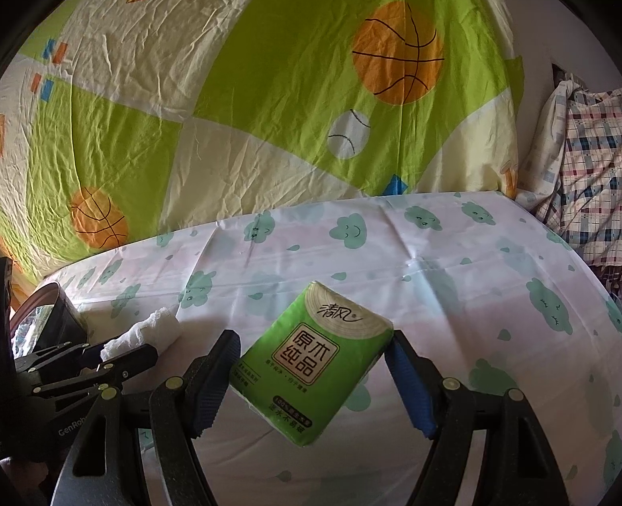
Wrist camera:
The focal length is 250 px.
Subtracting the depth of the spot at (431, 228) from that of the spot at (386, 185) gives 8.4 centimetres.
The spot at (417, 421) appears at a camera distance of 6.7 centimetres.
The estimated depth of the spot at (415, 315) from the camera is 17.3 centimetres.
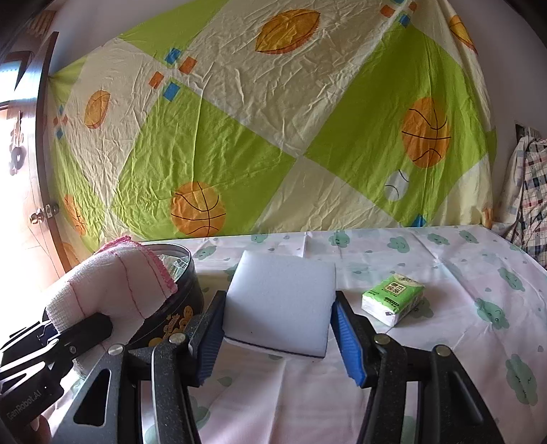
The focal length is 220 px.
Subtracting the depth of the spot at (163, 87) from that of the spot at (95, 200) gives 13.1 centimetres.
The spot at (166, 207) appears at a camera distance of 50.4 centimetres.
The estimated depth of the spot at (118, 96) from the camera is 41.4 centimetres.
